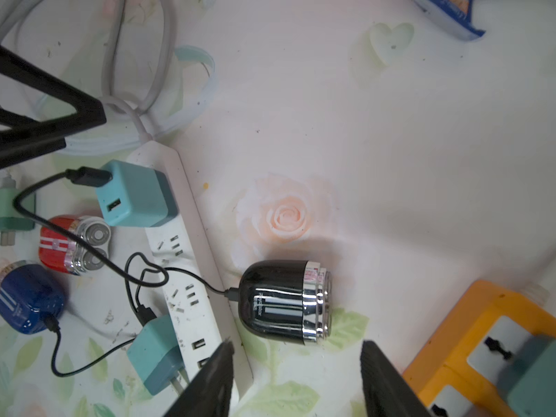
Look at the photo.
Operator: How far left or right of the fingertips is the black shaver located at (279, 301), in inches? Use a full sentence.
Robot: Seen from the wrist camera, the black shaver located at (279, 301) is offset from the fingertips by 0.5 inches to the left.
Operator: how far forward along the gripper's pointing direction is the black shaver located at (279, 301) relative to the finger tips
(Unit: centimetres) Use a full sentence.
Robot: Along the gripper's pointing direction, the black shaver located at (279, 301) lies ahead of the fingertips by 6.2 centimetres.
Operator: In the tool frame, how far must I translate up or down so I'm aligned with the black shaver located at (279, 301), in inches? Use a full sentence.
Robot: The gripper's vertical error to the black shaver located at (279, 301), expressed in its own frame, is 1.4 inches down.
